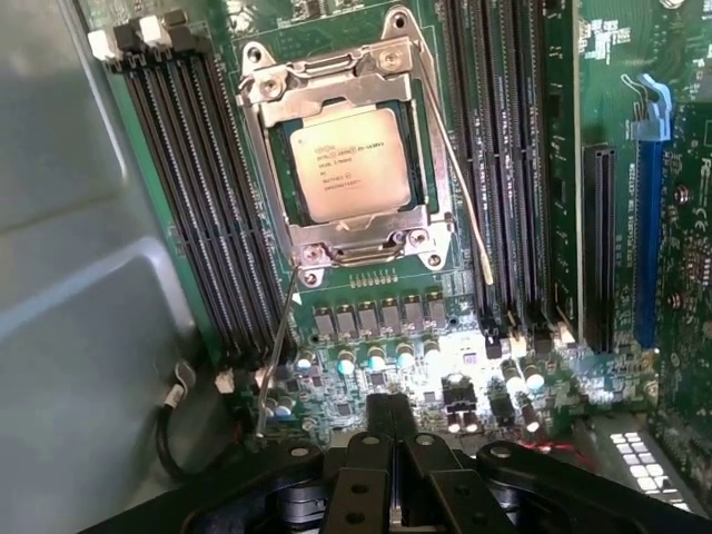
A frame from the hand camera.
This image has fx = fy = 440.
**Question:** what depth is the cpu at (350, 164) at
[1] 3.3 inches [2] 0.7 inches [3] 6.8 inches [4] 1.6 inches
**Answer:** 3

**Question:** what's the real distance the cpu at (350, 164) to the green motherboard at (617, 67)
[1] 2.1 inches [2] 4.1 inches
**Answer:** 2

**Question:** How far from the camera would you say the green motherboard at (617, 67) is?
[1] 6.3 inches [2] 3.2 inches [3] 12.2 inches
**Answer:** 1

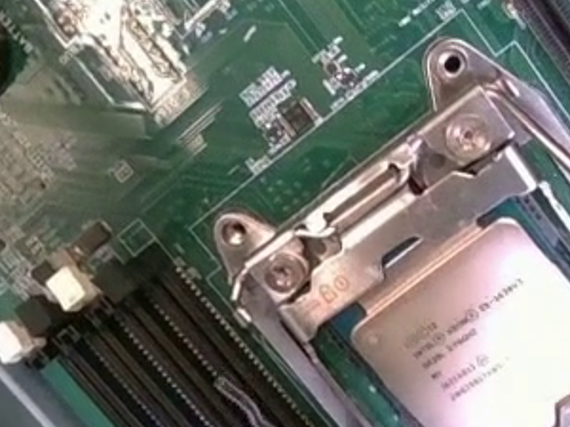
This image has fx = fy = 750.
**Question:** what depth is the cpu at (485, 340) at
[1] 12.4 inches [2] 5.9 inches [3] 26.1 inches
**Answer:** 2

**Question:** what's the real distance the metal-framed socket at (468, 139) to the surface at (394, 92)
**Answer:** 0.7 inches

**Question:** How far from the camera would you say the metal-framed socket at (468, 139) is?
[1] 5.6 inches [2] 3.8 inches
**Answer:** 1

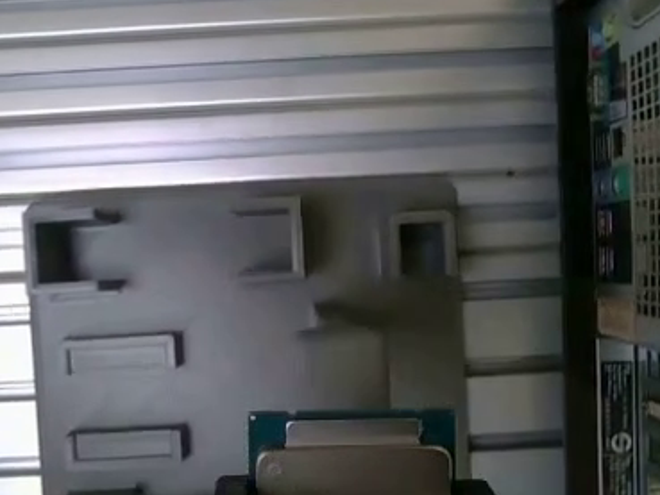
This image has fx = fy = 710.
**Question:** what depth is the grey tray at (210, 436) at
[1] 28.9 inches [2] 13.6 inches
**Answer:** 2

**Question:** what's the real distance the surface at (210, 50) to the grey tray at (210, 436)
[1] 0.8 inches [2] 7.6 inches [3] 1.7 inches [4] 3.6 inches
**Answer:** 2

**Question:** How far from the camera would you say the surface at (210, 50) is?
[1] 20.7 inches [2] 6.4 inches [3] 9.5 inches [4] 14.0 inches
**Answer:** 4

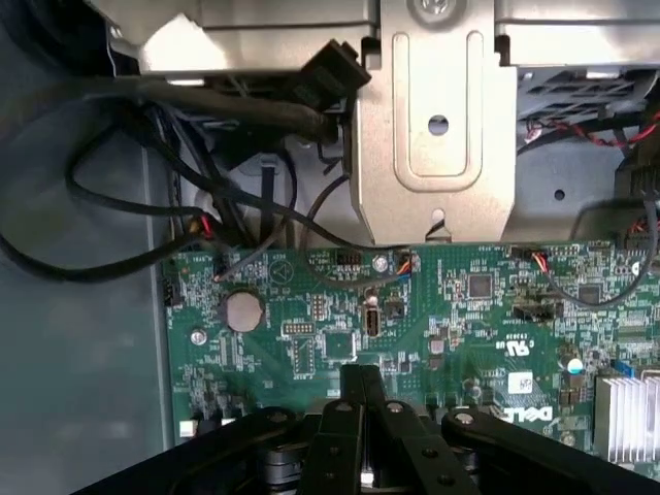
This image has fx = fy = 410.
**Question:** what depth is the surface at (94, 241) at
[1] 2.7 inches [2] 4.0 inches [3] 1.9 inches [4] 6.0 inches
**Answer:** 4

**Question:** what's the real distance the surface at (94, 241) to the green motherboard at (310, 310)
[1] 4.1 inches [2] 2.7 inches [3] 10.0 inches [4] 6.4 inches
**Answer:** 1

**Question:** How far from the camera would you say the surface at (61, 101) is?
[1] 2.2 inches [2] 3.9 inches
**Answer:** 2

